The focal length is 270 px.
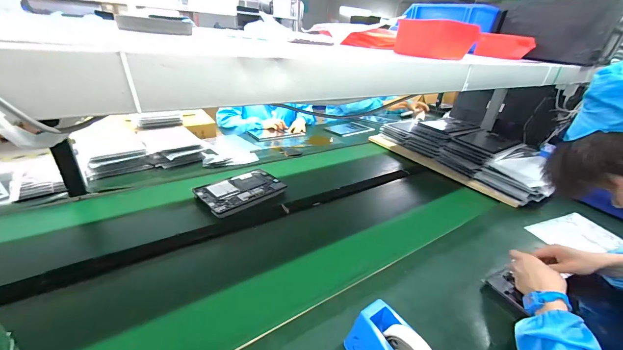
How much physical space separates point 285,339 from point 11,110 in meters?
0.489

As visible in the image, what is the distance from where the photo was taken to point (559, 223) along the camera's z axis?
0.906m

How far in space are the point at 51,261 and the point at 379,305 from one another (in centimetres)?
90.6

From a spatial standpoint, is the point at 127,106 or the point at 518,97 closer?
the point at 127,106

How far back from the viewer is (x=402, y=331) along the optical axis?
417mm

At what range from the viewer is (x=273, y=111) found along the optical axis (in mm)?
1630

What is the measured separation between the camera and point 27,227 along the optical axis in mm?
765

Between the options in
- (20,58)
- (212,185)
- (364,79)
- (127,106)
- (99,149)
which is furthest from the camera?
(99,149)

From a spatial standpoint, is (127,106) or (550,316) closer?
(127,106)

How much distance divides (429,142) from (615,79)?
2.762 feet

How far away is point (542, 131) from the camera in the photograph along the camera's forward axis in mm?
1323

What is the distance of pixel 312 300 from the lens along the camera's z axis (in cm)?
54.8

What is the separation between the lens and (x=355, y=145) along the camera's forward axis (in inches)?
57.06

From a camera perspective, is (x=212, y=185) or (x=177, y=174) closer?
(x=212, y=185)

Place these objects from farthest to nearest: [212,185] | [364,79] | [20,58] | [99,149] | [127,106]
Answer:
[99,149]
[212,185]
[364,79]
[127,106]
[20,58]

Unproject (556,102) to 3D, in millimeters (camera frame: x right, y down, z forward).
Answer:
(1080, -321, 1209)

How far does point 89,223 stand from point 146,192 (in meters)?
0.174

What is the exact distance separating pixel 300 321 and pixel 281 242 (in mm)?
293

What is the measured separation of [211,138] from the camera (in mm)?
1289

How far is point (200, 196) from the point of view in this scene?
2.692ft

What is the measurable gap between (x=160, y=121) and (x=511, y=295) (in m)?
1.358

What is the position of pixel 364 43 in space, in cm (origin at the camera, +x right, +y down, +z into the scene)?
(14.3, -35.7, 74.3)

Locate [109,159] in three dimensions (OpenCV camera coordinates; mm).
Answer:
(-675, -53, 917)
